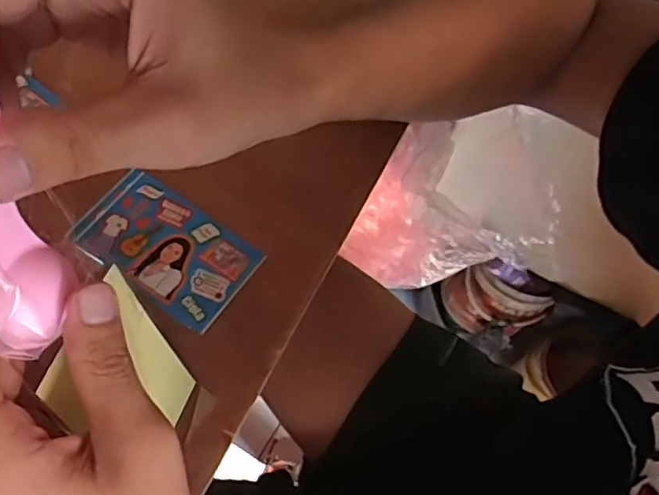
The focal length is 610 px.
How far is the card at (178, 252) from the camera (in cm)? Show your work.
Opposite edges: (100, 198), (233, 297)
Actual span: about 9.6 cm
Span in pixels = sqrt((233 - 100)^2 + (297 - 198)^2) = 166 px
Distance from the camera = focal length * actual span / span in pixels = 610 * 9.6 / 166 = 35.3 cm
